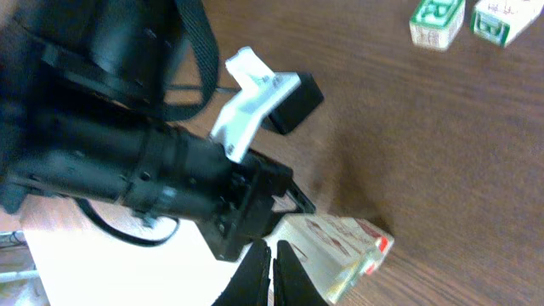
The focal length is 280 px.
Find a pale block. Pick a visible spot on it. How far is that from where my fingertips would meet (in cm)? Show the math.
Where the fingertips would meet: pixel (269, 253), depth ~ 9.5 cm
Pale block: pixel (437, 18), depth ~ 22.3 cm
Ahead = object depth - fingertip depth = 22.3 - 9.5 = 12.8 cm
Right of the fingertips ~ 13.7 cm
Down from the fingertips ~ -14.4 cm
Distance = sqrt(ahead**2 + right**2 + down**2) = sqrt(12.8**2 + 13.7**2 + (-14.4)**2) = 23.6 cm
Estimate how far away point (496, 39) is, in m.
0.22
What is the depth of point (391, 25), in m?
0.27
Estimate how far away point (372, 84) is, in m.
0.27
